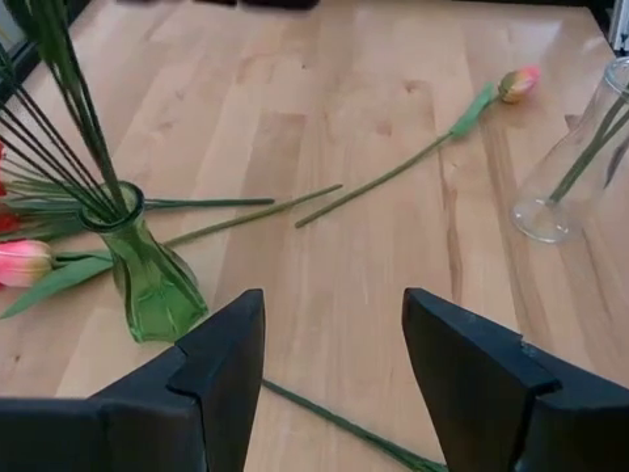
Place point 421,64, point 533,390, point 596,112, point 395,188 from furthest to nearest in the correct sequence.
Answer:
point 421,64 → point 395,188 → point 596,112 → point 533,390

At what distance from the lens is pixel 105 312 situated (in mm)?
322

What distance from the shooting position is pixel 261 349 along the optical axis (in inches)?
3.86

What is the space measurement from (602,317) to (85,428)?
1.276ft

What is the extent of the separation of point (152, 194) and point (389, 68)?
1.075 feet

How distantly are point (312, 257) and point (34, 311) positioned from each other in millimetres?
225

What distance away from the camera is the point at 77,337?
12.18 inches

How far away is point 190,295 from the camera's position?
0.31 m

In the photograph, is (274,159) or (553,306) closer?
(553,306)

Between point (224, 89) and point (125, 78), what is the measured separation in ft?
0.41

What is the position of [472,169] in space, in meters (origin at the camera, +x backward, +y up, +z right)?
(-0.430, 0.066, 0.156)

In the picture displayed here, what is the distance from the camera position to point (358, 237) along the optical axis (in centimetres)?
37.3

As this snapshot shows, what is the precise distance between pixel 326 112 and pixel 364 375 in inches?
11.66

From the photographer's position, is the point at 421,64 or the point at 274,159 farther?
the point at 421,64

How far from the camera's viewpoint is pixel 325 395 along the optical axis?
292 millimetres

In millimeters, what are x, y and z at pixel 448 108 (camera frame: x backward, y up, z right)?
(-489, 144, 151)

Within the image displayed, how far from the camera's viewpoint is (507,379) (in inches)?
2.49

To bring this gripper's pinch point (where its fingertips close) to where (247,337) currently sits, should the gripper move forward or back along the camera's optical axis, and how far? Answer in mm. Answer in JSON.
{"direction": "back", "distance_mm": 27}

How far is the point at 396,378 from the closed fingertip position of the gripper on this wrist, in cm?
21.3

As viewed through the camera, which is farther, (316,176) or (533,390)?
(316,176)

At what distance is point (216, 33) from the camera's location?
0.57m

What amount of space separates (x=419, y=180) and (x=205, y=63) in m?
0.31

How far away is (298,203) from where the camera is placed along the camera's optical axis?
0.39 metres

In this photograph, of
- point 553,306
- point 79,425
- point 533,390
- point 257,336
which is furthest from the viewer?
point 553,306

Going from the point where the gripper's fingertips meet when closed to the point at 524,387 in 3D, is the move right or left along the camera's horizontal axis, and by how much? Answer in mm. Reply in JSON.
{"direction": "right", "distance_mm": 25}

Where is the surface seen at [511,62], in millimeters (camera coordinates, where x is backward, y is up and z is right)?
(-550, 220, 249)

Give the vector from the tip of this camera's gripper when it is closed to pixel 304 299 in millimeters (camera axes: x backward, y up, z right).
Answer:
(-225, -30, -13)
